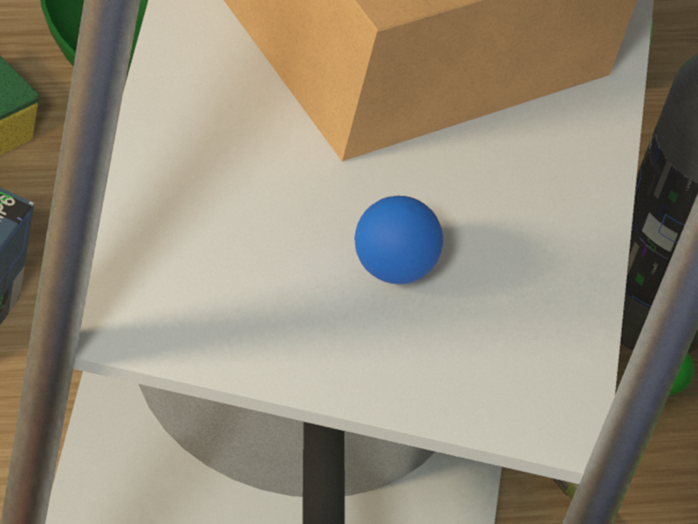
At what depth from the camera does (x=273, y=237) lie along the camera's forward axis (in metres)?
1.303

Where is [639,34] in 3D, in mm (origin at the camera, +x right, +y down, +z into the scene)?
(145, -113, 1435)

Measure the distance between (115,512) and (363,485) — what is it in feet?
0.462

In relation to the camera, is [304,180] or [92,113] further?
[304,180]

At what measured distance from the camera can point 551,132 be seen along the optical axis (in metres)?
1.379

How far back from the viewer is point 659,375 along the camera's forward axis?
1176mm

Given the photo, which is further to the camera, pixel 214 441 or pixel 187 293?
pixel 214 441

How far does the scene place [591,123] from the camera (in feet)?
4.554

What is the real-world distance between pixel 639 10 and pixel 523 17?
0.134m

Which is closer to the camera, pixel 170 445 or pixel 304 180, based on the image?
pixel 304 180

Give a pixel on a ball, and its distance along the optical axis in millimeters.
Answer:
(399, 239), 1268 millimeters

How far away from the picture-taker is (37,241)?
1.706 metres

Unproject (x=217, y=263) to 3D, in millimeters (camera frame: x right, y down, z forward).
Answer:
(-59, 1, 1286)

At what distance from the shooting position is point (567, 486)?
1.643 m

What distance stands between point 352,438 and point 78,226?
1.445ft

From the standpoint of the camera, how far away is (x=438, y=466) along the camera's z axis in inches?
64.63

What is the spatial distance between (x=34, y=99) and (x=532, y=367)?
0.541 meters

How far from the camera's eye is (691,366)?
1.704m
